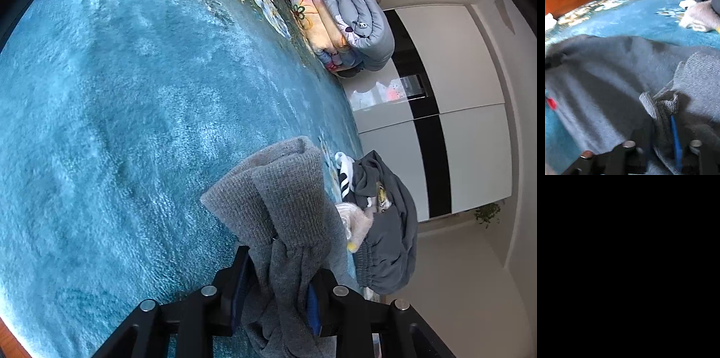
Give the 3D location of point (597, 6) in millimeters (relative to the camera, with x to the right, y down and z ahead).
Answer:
(-231, -467, 689)

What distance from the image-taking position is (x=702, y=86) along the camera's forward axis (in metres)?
0.132

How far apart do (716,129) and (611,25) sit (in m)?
0.414

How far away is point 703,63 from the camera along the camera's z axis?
13.4 centimetres

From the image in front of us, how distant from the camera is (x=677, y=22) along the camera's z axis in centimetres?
32.3

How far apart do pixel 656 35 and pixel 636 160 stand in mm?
283

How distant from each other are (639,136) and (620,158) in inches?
0.93

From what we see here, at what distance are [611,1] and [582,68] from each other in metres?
0.697

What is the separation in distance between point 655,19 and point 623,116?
1.097 feet

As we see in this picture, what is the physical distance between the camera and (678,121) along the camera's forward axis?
0.099 metres

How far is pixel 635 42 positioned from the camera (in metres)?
0.224

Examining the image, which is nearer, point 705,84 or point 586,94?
point 705,84

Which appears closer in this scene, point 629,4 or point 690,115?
point 690,115

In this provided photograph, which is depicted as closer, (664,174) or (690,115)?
(664,174)

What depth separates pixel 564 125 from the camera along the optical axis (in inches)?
7.47

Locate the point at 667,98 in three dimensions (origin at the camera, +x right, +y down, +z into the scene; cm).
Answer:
(3.6, 1.2, 13.7)

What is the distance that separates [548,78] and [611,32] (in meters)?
0.244

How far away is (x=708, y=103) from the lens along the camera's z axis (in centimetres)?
12.5

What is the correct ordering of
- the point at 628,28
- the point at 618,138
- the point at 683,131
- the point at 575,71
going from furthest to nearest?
the point at 628,28
the point at 575,71
the point at 618,138
the point at 683,131

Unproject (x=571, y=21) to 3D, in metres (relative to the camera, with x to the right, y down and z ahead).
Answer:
(-0.351, -0.349, 0.627)

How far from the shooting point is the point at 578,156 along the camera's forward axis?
153 mm

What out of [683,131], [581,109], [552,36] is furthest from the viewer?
[552,36]

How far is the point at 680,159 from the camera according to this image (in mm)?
64
